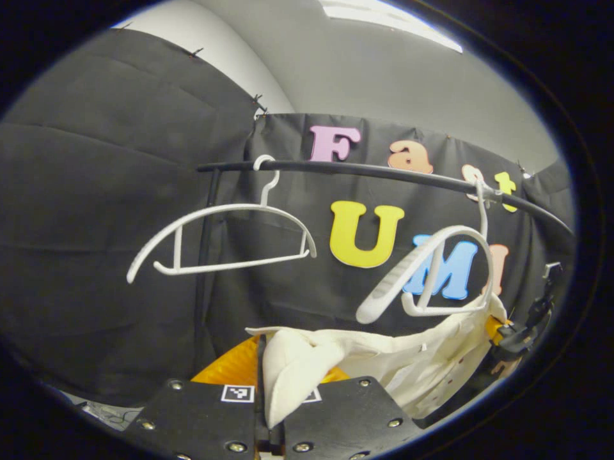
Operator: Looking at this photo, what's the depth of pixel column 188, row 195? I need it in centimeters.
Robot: 78.2cm
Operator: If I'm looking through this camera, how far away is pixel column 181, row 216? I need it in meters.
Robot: 0.750m
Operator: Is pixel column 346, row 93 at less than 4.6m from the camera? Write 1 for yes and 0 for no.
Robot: 1
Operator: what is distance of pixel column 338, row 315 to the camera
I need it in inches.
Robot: 29.7in
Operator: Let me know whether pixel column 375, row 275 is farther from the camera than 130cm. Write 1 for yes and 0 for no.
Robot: 0
